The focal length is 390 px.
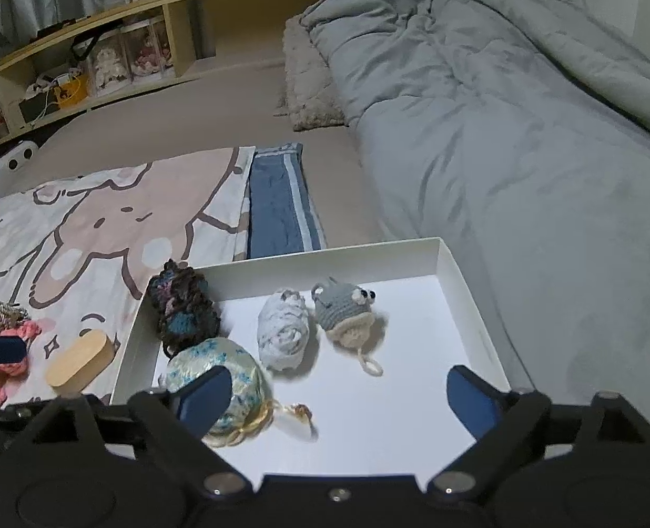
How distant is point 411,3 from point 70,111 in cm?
113.0

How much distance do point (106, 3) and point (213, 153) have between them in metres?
1.077

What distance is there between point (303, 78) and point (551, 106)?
0.534 m

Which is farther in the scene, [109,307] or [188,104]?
[188,104]

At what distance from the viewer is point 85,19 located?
0.871 m

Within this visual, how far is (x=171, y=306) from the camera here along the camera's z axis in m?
0.353

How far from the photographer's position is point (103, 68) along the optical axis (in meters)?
1.057

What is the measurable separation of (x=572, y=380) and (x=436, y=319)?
17.4cm

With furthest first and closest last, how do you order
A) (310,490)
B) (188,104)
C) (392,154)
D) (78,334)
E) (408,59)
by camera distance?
(188,104), (408,59), (392,154), (78,334), (310,490)

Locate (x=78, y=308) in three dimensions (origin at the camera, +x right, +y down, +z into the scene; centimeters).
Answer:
(-32.5, 5.6, 43.7)

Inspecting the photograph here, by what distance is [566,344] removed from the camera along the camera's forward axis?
0.747 ft

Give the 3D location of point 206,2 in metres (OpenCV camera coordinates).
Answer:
(-0.427, -0.925, 1.111)

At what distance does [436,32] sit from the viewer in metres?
0.628

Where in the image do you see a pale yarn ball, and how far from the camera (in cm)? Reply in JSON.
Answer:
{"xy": [285, 335], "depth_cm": 33.0}

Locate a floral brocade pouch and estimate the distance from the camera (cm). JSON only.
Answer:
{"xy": [251, 383], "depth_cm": 30.6}

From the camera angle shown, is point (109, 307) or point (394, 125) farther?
point (394, 125)

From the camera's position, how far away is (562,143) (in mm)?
351

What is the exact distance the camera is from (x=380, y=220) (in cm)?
50.9

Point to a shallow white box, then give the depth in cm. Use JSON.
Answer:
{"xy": [461, 288], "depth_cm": 34.7}

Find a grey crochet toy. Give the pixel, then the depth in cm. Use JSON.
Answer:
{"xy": [343, 312], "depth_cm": 33.7}

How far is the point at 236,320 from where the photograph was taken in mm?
398
